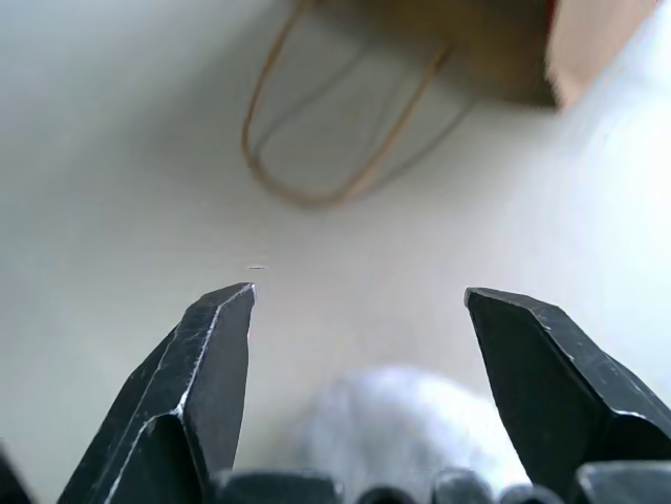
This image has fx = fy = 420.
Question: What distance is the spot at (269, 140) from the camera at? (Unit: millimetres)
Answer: 222 millimeters

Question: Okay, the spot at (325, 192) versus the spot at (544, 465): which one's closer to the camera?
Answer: the spot at (544, 465)

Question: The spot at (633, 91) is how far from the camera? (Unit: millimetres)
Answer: 200 millimeters

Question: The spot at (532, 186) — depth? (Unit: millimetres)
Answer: 185 millimeters

